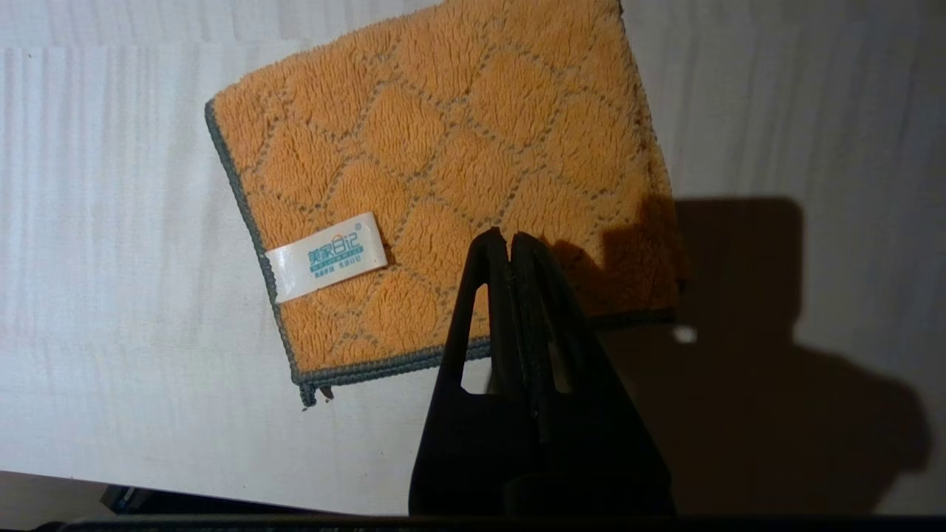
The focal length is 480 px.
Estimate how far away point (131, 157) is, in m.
0.219
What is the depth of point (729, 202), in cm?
17.9
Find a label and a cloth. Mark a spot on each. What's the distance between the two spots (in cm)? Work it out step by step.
Label: at (326, 256), depth ≈ 19.0 cm
Cloth: at (443, 163), depth ≈ 18.0 cm
Difference in the image plane ≈ 5.8 cm
Depth difference = 19.0 - 18.0 = 1.0 cm
Total distance = sqrt(difference in the image plane^2 + depth difference^2) = sqrt(5.8^2 + 1.0^2) = 5.9 cm
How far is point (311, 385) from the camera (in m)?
0.201
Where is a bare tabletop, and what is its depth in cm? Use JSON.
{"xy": [110, 221], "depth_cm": 22.4}
